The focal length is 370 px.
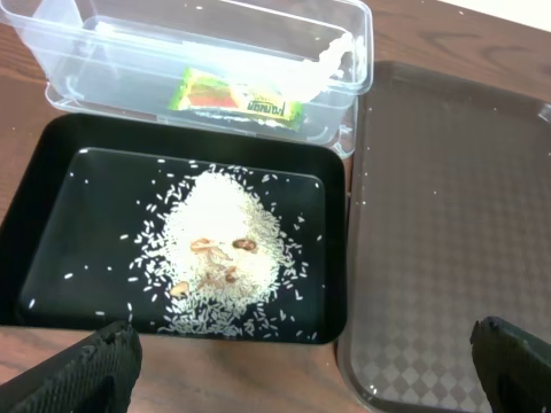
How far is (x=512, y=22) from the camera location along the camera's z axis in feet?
1.91

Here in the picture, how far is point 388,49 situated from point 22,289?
0.50m

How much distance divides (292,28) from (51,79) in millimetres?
251

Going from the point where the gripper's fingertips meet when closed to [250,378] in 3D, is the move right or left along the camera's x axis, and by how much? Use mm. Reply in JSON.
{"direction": "left", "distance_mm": 26}

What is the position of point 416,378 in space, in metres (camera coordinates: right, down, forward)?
(0.123, 0.150, 0.314)

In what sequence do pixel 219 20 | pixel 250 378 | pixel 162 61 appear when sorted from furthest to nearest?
pixel 219 20 > pixel 162 61 > pixel 250 378

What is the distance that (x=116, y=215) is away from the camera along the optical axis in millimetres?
351

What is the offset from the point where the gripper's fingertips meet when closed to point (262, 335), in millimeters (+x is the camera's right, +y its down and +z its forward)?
(-17, 76, 222)

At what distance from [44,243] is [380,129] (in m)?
0.36

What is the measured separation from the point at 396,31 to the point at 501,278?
14.66 inches

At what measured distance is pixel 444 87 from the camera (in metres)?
0.48

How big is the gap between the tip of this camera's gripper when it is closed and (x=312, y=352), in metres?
0.24

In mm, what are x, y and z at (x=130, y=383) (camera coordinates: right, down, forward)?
(-36, 44, 94)

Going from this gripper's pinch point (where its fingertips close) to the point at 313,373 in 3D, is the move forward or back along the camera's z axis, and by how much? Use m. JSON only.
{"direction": "forward", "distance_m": 0.215}

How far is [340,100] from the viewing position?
344mm

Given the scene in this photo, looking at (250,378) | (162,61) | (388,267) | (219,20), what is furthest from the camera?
(219,20)

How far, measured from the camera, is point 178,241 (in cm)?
34.4

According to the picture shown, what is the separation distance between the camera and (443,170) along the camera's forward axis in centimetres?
42.2

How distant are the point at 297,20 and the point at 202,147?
17.7 cm

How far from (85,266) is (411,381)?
0.970 feet

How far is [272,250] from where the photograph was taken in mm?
350

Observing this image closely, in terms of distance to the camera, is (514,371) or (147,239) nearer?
(514,371)

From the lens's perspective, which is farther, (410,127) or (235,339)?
(410,127)

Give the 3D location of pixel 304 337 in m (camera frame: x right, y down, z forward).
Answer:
(0.026, 0.114, 0.321)

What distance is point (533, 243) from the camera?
1.279 feet

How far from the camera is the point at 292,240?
36.0cm
